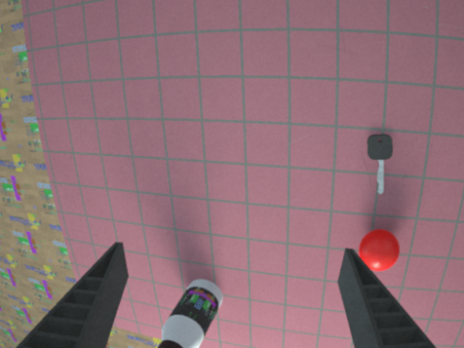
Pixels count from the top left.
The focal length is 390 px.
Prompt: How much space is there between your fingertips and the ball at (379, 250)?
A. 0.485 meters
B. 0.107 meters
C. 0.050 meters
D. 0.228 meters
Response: D

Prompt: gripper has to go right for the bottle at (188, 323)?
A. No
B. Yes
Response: A

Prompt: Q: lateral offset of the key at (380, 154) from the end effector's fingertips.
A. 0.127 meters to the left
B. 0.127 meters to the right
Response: B

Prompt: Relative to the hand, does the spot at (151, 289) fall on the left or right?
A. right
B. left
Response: B

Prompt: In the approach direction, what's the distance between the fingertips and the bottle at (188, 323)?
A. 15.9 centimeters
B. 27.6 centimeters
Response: A

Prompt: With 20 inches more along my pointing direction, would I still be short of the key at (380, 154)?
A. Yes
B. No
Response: B

